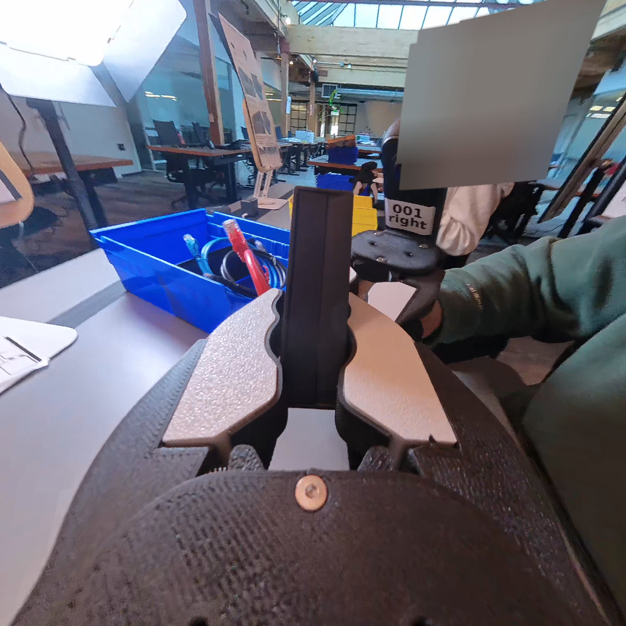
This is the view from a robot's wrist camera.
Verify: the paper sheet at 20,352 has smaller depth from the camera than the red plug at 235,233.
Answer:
No
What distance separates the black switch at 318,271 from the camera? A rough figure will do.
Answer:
About 10 cm
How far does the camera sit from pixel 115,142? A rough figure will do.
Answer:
About 487 cm
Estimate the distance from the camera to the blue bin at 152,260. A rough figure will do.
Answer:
About 34 cm
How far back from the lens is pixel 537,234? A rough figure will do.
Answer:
About 335 cm
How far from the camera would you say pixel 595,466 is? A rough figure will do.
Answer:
About 21 cm
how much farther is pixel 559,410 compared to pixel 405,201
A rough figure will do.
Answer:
About 5 cm
